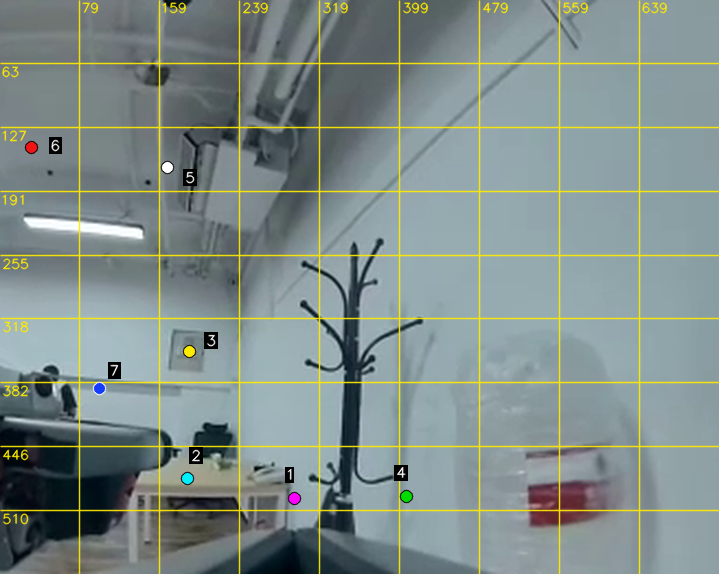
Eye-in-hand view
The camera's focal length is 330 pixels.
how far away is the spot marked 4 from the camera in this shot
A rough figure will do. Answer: 92 centimeters
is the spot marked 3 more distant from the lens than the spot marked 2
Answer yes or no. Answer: yes
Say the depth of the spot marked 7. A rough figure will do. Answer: 326 centimeters
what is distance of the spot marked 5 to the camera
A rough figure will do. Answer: 283 centimeters
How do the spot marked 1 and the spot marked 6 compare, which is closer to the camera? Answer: the spot marked 1
